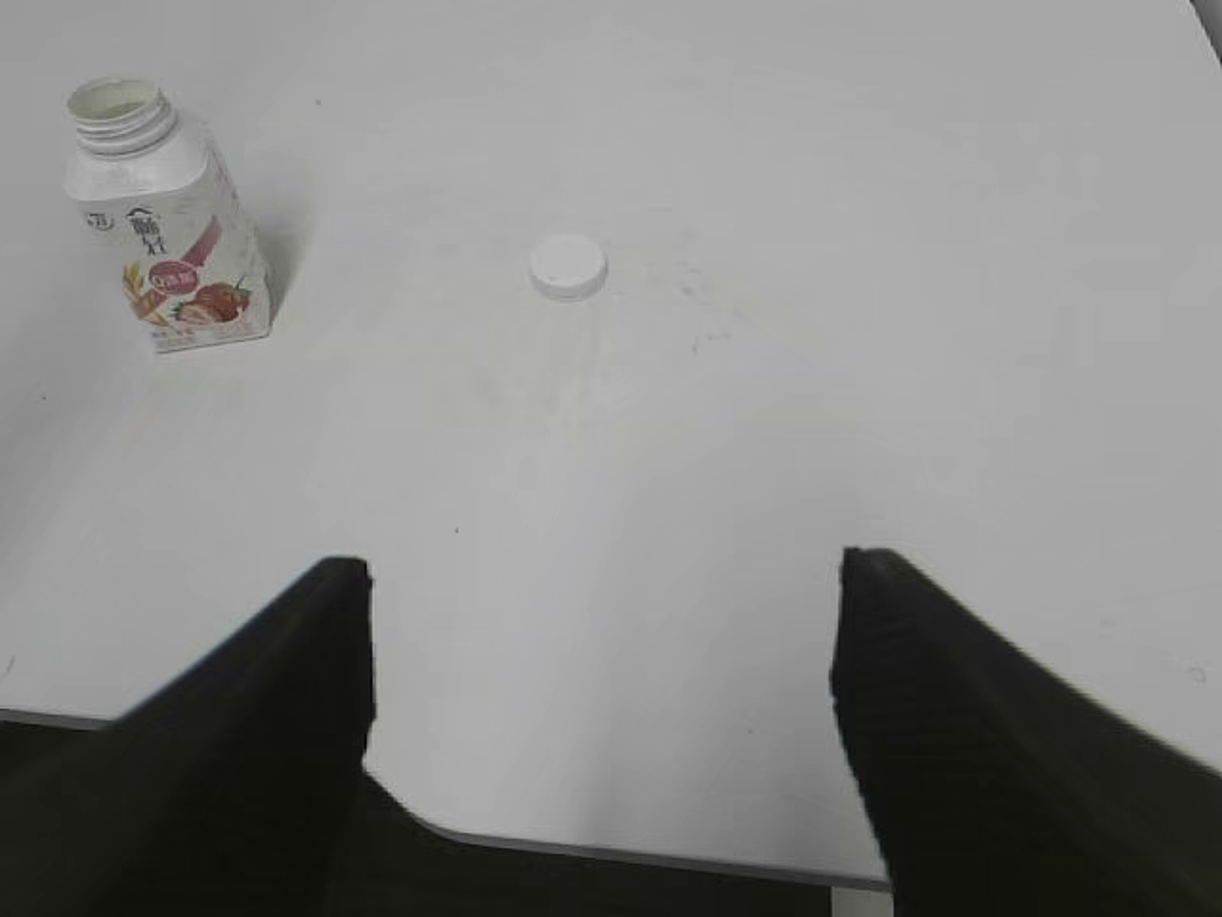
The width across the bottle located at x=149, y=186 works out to 5.8 centimetres.
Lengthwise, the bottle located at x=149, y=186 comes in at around 12.3 centimetres.
